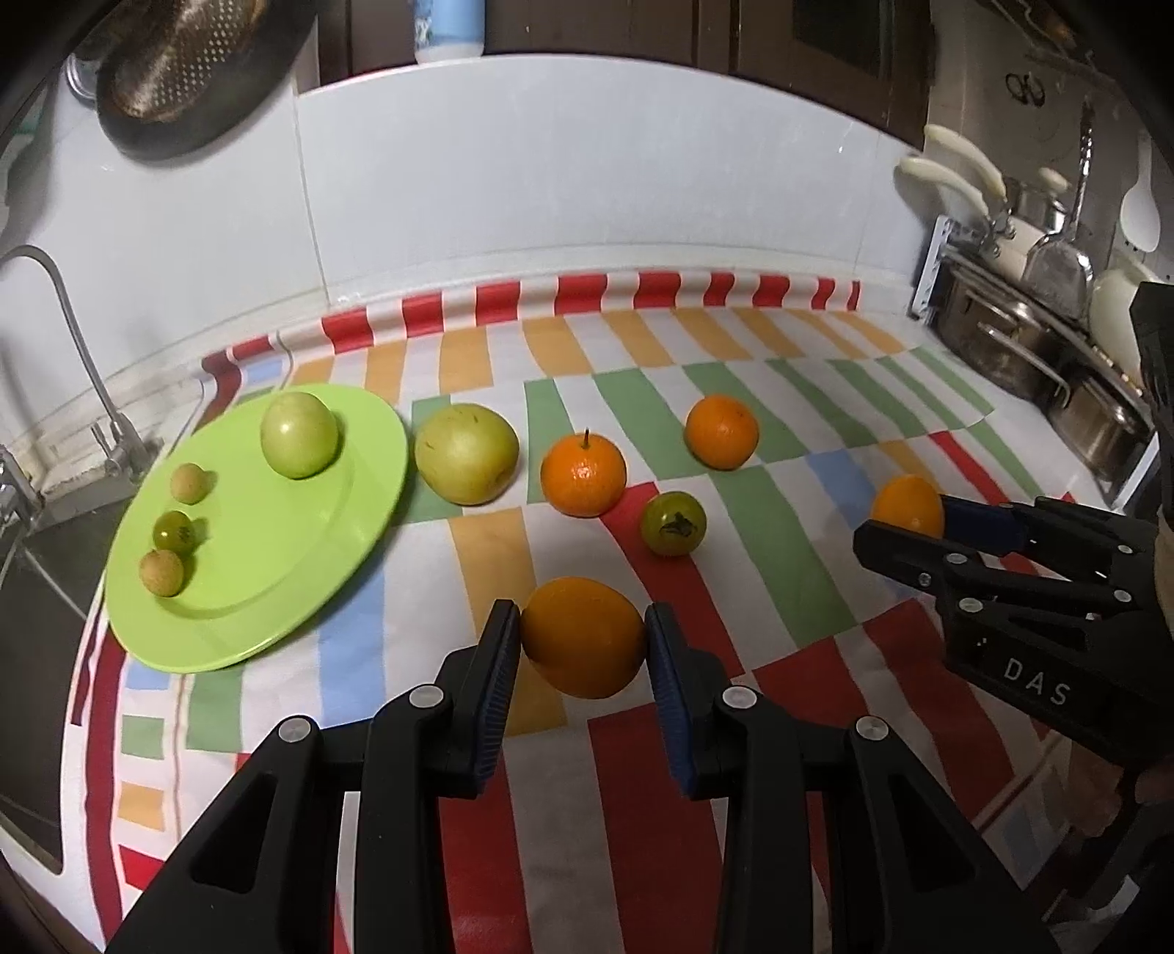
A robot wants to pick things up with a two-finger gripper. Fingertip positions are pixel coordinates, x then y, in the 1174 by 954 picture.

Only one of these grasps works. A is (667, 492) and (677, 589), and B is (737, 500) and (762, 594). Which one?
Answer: A

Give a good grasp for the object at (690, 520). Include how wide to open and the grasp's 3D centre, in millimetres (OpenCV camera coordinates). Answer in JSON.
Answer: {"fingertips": [[616, 523], [724, 550]], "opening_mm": 51, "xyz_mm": [40, 17, 202]}

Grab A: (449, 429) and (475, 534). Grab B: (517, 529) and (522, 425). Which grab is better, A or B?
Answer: A

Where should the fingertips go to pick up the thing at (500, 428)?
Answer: [[391, 512], [553, 444]]

